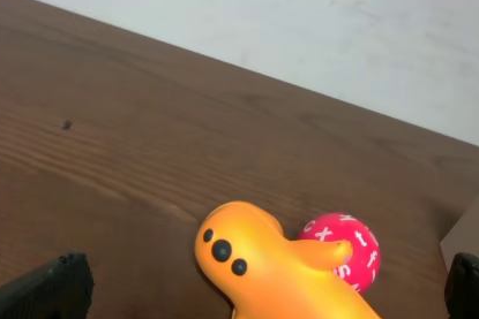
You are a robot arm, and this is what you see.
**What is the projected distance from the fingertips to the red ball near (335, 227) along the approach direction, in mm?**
Close to 149 mm.

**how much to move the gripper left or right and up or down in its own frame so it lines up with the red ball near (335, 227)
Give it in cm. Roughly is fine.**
The gripper should go 5 cm right and 11 cm down.

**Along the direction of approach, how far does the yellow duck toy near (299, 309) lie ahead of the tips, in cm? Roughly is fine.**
8 cm forward.

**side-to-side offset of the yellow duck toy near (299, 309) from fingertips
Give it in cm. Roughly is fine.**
Probably 2 cm right.

